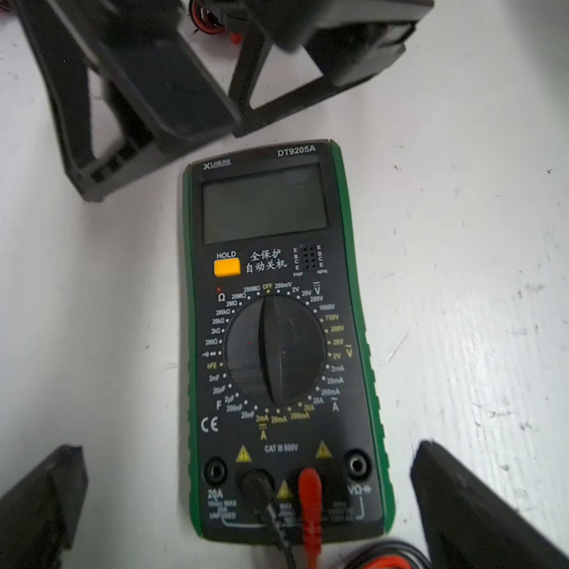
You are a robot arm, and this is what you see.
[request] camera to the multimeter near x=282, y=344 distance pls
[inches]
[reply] It's 5.9 inches away.
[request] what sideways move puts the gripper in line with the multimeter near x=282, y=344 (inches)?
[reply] 0.6 inches to the right to line up with the multimeter near x=282, y=344.
